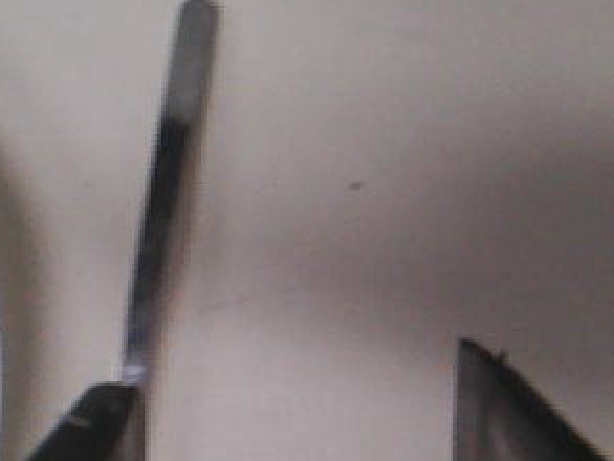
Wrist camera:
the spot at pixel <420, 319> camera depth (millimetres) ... 235
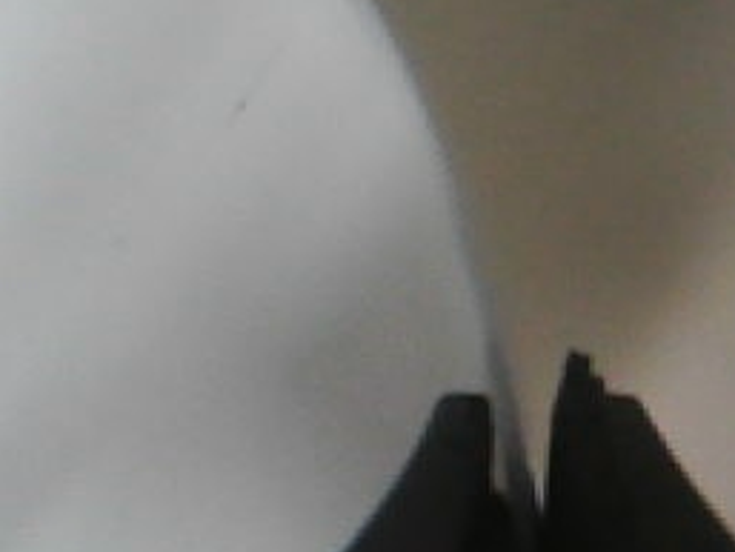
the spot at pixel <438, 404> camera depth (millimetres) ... 123
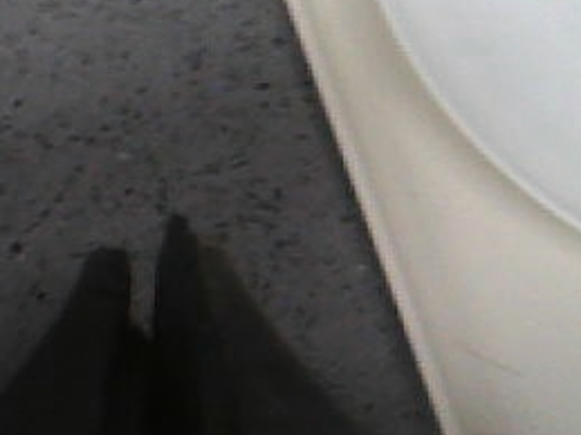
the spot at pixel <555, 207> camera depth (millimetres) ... 224
